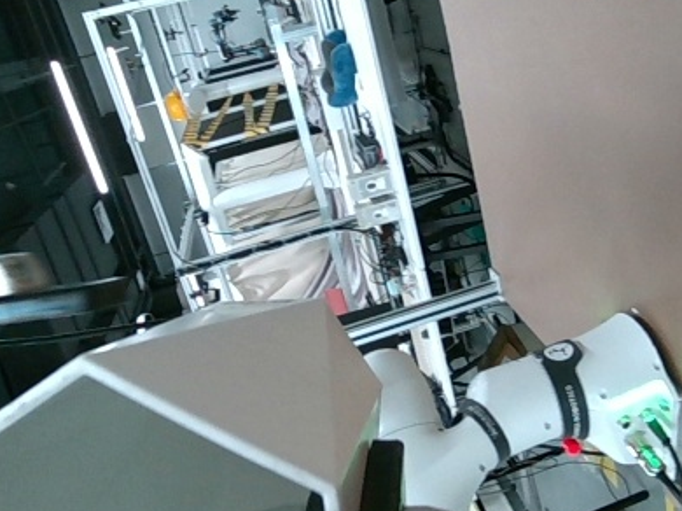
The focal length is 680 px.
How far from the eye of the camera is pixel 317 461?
0.425 feet

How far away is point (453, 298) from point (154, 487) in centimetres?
162.9

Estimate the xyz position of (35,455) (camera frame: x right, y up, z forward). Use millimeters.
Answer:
(-65, -43, 154)

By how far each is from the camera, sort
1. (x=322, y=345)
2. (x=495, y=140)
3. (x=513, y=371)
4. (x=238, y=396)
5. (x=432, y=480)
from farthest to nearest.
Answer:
(x=495, y=140)
(x=513, y=371)
(x=432, y=480)
(x=322, y=345)
(x=238, y=396)

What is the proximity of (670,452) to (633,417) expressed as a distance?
0.06 metres

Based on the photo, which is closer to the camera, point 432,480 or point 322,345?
point 322,345

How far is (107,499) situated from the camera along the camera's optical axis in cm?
17.0

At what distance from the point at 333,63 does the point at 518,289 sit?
1.75m

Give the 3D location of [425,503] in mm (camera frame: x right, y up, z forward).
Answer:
(101, -289, 796)

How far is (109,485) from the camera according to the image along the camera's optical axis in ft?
0.56

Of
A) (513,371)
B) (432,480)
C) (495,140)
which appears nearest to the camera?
(432,480)

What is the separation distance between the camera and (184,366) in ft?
0.49

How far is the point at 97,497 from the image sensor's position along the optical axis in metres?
0.17

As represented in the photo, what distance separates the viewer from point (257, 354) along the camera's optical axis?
0.530ft

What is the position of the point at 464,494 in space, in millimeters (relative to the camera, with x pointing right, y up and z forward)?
(151, -289, 820)

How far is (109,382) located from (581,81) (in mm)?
842

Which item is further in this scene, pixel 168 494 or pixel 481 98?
pixel 481 98

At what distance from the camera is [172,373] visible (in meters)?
0.15

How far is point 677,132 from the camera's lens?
26.41 inches

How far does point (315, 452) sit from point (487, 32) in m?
1.16

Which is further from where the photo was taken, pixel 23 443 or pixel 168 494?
pixel 168 494

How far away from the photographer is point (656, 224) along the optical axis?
773mm

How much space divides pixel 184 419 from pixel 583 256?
0.98 m
